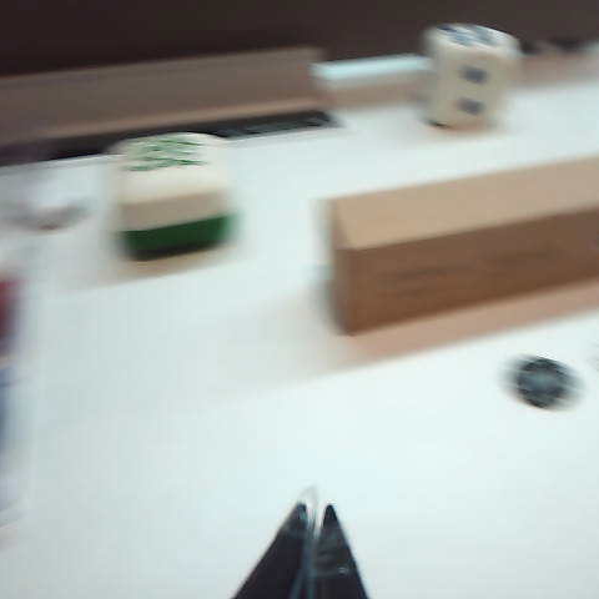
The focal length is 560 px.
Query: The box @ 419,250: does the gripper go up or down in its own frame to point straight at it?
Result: down
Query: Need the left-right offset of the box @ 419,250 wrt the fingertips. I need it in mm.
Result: 38 millimeters right
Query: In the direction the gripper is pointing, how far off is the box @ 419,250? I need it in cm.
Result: 24.6 centimeters
